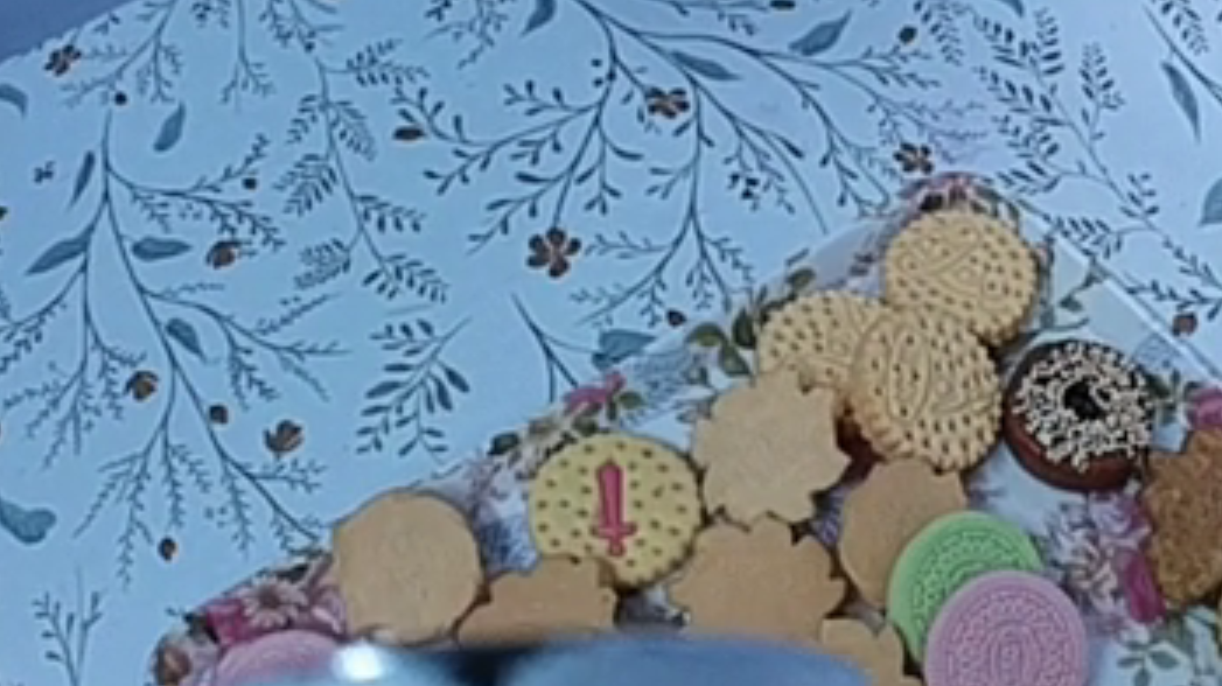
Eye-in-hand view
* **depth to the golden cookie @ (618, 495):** 12.4 in
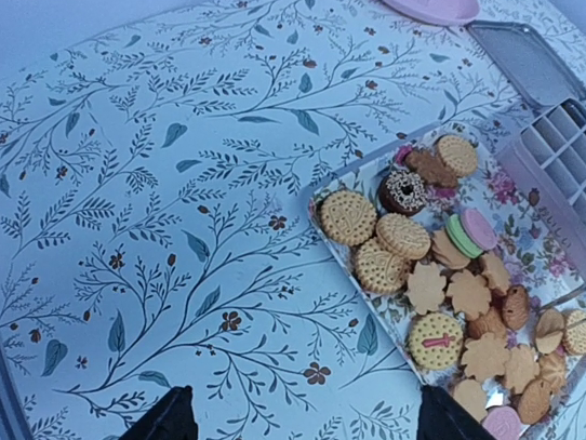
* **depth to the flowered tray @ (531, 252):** 12.9 in
